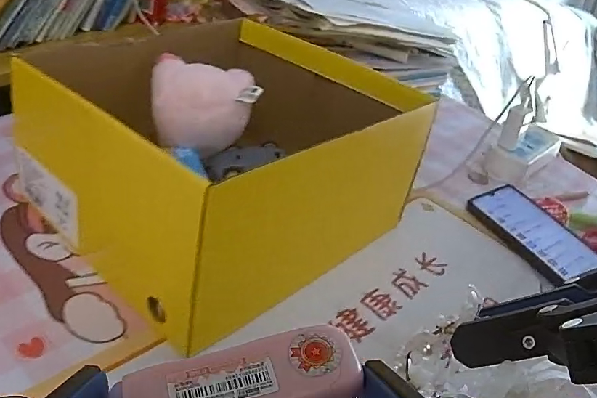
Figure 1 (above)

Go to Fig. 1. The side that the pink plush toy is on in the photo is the left.
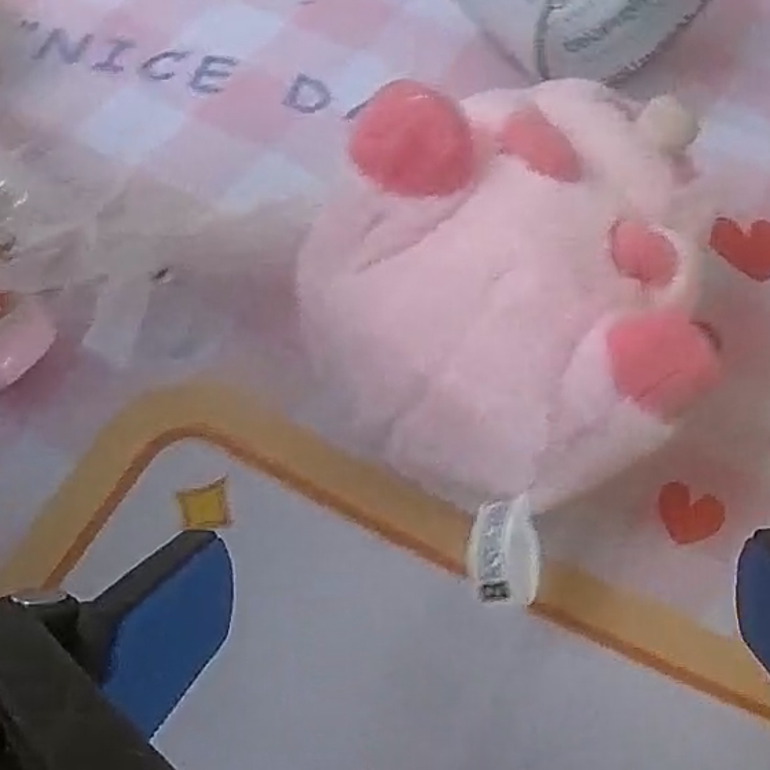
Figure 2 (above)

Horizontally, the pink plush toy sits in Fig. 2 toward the right.
